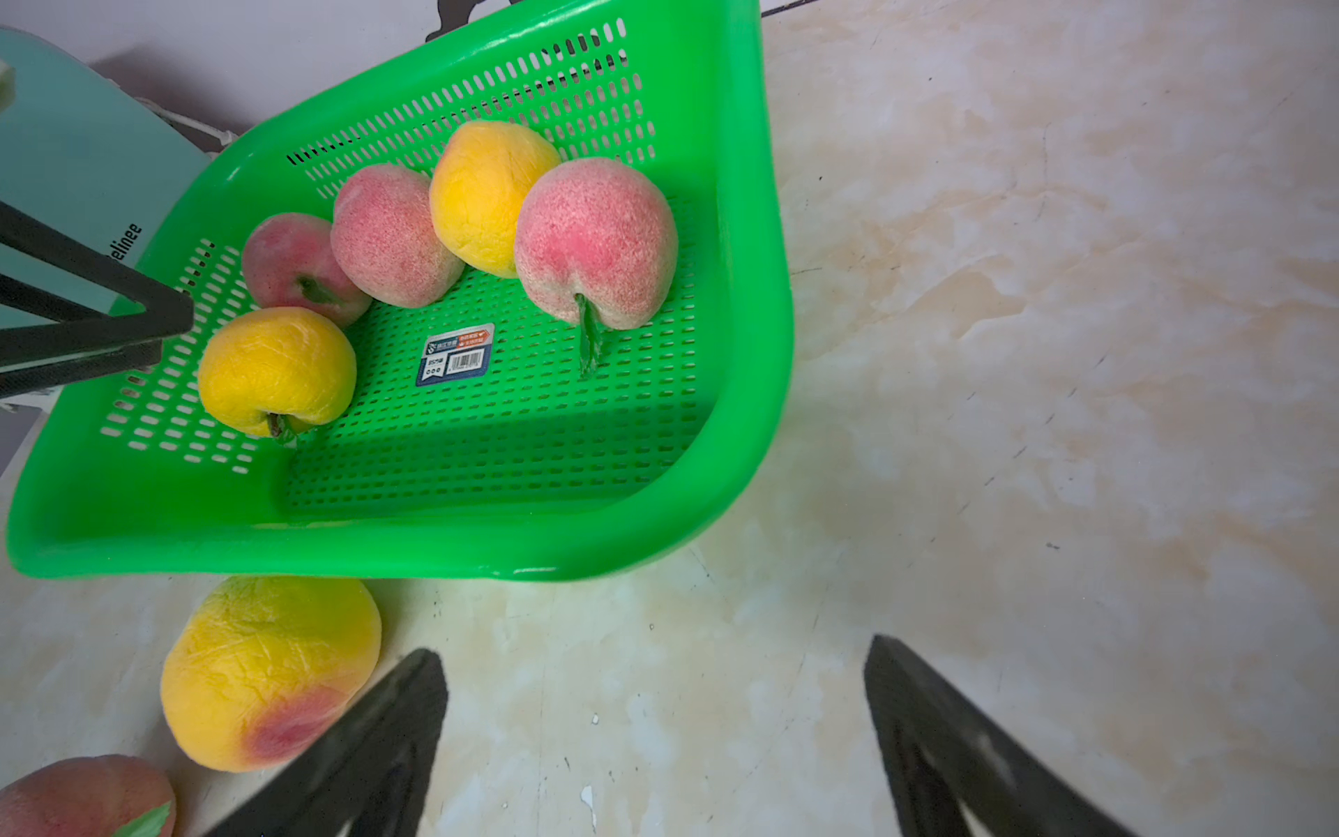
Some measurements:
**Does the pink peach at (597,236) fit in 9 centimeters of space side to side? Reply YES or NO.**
YES.

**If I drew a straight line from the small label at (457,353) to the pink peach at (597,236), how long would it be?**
14.2 centimeters.

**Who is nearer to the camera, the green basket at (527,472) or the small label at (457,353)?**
The green basket.

